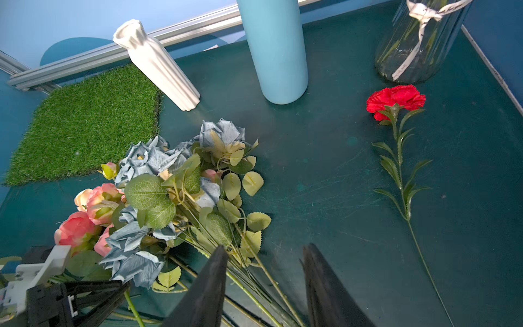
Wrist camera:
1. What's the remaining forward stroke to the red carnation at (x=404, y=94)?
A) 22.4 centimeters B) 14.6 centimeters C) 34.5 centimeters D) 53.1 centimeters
A)
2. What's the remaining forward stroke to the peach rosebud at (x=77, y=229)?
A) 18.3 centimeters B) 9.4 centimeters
A)
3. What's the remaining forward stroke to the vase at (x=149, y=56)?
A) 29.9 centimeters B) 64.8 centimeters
A)
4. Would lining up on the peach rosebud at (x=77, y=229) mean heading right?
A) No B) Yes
A)
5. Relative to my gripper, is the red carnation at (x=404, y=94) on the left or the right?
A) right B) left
A)
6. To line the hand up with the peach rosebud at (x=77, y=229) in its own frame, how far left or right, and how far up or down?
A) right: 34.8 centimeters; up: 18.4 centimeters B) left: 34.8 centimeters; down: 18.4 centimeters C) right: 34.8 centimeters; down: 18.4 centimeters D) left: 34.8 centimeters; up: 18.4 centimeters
B)
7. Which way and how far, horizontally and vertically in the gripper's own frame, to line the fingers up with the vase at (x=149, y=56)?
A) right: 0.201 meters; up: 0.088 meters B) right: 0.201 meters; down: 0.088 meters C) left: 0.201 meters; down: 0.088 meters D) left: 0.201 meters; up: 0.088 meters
D)
